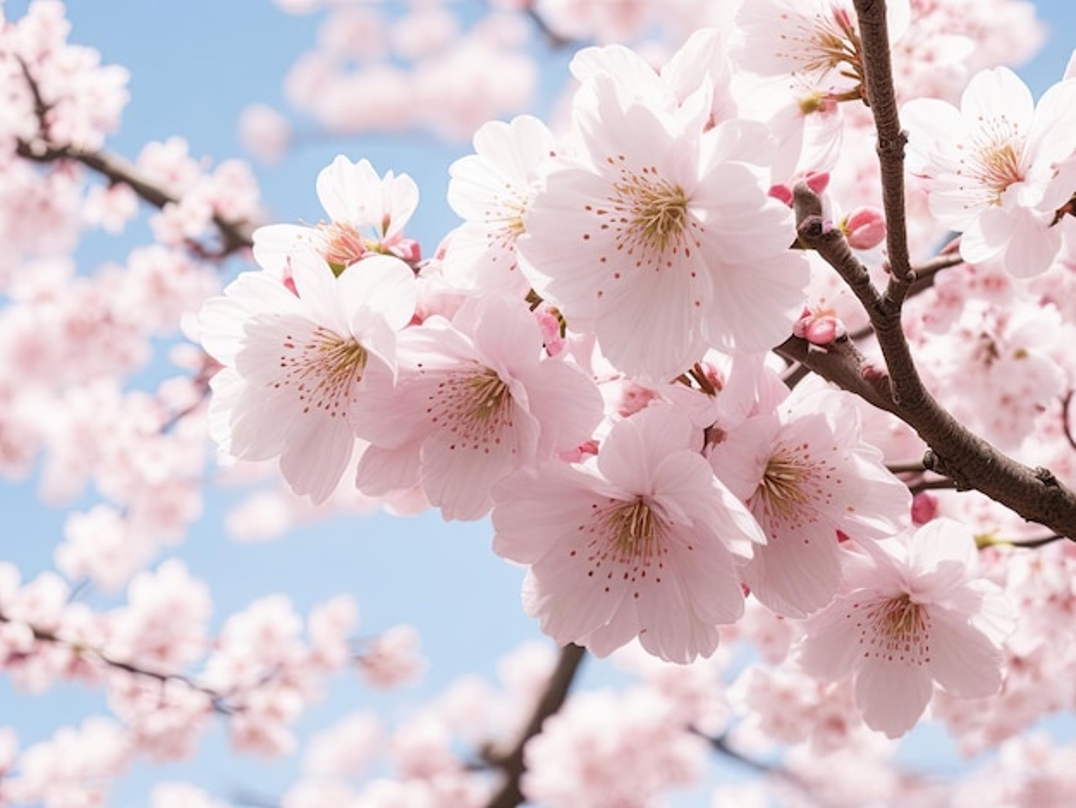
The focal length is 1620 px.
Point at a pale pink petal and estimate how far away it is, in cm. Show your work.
Position in the image: (892, 695)
Opposite edges: (856, 678), (922, 710)
Size in the image = sqrt((922 - 856)^2 + (710 - 678)^2) = 73 px
Physical size ≈ 1.1 cm
Depth = focal length * physical size / size in the image = 1620 * 1.1 / 73 = 24.4 cm
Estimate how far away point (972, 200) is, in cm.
23.3
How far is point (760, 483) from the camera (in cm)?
22.4
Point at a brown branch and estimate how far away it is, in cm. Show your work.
Position in the image: (117, 172)
Opposite edges: (19, 64), (250, 246)
Size in the image = sqrt((250 - 19)^2 + (246 - 64)^2) = 294 px
Physical size ≈ 10.3 cm
Depth = focal length * physical size / size in the image = 1620 * 10.3 / 294 = 56.8 cm
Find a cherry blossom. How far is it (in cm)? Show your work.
Position in the image: (662, 238)
Opposite edges: (576, 107), (765, 348)
Size in the image = sqrt((765 - 576)^2 + (348 - 107)^2) = 306 px
Physical size ≈ 3.9 cm
Depth = focal length * physical size / size in the image = 1620 * 3.9 / 306 = 20.6 cm
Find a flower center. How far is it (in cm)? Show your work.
Position in the image: (324, 370)
Opposite edges: (284, 351), (354, 384)
Size in the image = sqrt((354 - 284)^2 + (384 - 351)^2) = 77 px
Physical size ≈ 1.1 cm
Depth = focal length * physical size / size in the image = 1620 * 1.1 / 77 = 23.1 cm
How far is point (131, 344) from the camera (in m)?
0.76
